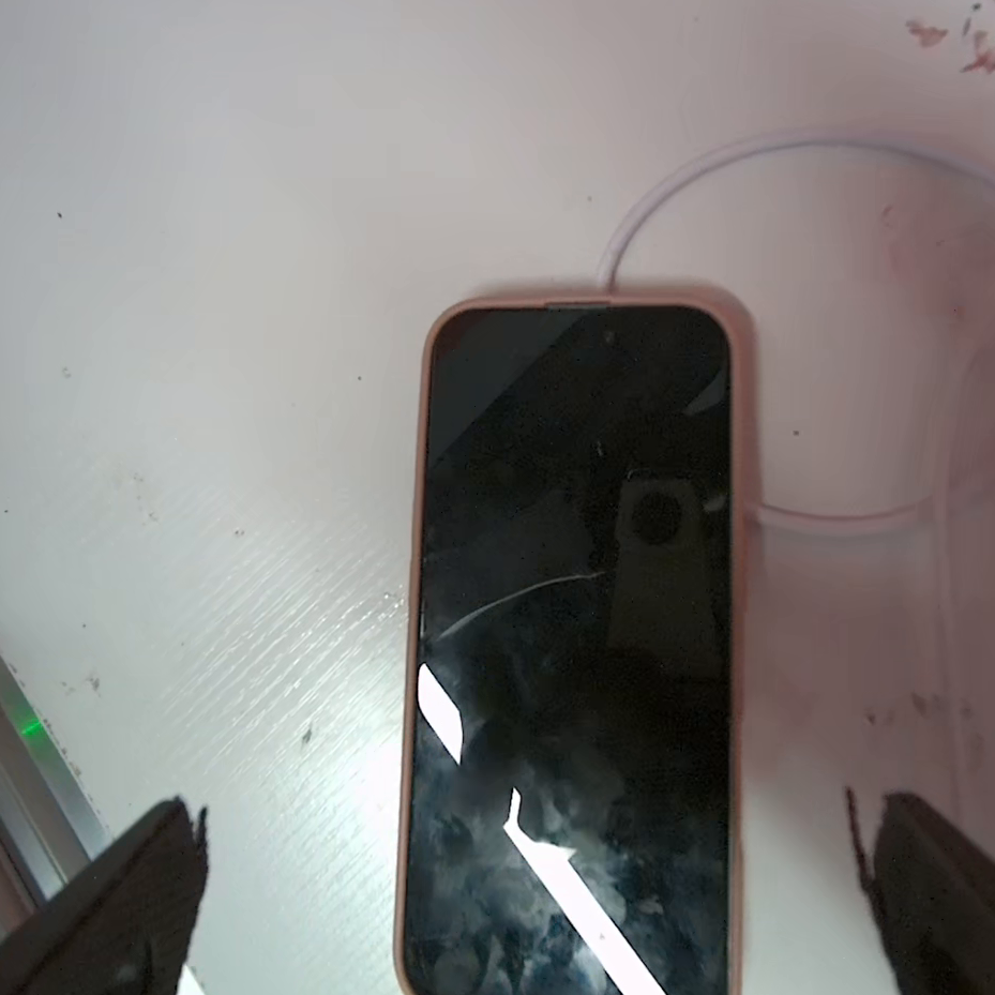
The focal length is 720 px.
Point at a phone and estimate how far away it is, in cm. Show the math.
Pixel: (584, 458)
Edge pixels: (408, 671), (734, 679)
Size in pixels = √((734 − 408)² + (679 − 671)²) = 326 px
Actual size ≈ 7.2 cm
Depth = focal length × actual size ÷ size in pixels = 720 × 7.2 ÷ 326 = 15.9 cm
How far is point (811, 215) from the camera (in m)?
0.176
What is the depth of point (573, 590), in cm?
16.1
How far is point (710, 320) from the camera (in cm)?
16.4
